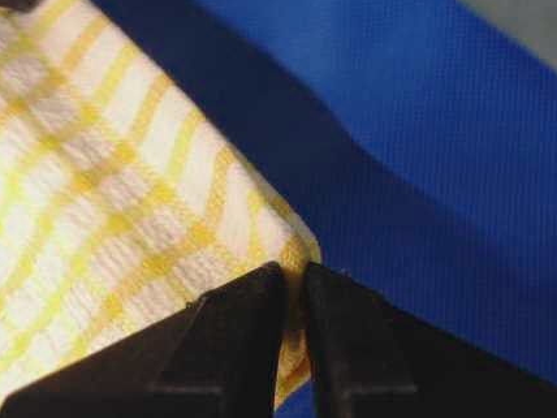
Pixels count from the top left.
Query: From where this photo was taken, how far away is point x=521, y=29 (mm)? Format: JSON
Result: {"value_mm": 211}
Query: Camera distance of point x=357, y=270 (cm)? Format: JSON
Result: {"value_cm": 19.9}
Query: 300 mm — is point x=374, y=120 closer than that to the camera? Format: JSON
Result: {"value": true}
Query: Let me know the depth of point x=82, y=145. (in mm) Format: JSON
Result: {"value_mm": 208}
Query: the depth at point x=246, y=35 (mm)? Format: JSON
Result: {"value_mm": 230}
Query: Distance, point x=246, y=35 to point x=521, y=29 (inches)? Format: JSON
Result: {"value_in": 2.8}
